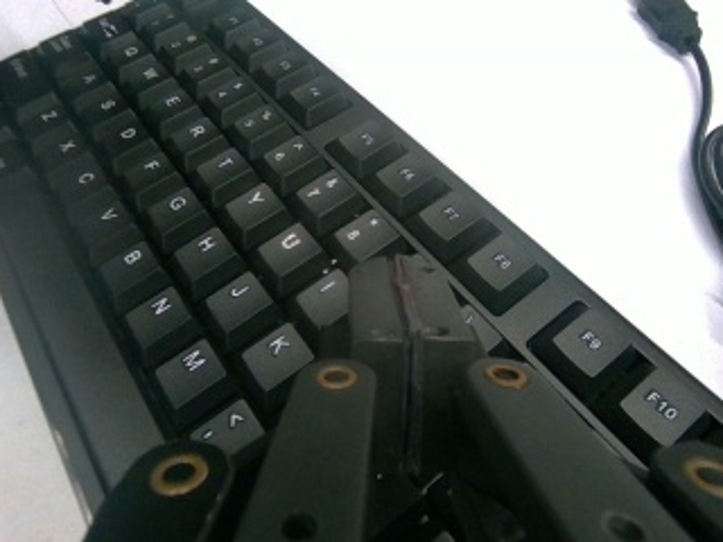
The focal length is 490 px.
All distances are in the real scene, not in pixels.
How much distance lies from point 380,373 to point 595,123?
0.504 ft

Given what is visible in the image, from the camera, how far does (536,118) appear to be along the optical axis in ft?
0.609

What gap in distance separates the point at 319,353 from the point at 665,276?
10.9 centimetres

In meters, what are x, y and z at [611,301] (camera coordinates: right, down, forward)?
(0.073, 0.009, 0.146)

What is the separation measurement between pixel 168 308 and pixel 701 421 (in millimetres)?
126

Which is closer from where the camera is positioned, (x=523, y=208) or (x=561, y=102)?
(x=523, y=208)

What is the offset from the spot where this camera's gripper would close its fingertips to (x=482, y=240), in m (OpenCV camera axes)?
(0.027, -0.015, 0.020)

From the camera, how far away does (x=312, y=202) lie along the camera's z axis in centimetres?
14.0

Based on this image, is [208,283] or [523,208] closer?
[208,283]

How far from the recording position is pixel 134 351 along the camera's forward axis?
12.4 cm

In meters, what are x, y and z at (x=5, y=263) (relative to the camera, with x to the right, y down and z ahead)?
(-0.106, -0.002, 0.142)

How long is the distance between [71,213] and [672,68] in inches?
8.96

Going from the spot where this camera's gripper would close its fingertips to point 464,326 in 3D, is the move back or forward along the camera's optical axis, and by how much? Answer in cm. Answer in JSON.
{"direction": "back", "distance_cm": 3.4}

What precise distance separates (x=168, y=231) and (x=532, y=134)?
0.430 ft

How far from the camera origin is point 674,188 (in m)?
0.167

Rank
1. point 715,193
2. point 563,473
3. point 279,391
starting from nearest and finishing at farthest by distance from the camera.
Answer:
point 563,473, point 279,391, point 715,193

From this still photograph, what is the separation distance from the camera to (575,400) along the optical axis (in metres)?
0.111

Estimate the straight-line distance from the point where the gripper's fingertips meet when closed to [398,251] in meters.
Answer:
0.024

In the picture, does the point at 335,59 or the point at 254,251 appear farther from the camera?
the point at 335,59

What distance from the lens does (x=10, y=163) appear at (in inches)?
6.21

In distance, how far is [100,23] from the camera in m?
0.194

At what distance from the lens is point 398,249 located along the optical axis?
0.133 m

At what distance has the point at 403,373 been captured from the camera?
0.251 ft

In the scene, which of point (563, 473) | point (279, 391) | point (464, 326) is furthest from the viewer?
point (279, 391)

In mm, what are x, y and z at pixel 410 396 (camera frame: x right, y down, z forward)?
(8, 20, 78)

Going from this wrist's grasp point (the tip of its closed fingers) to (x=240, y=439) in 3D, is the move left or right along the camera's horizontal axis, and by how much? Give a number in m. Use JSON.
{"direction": "left", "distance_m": 0.032}

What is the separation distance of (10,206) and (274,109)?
0.290 ft
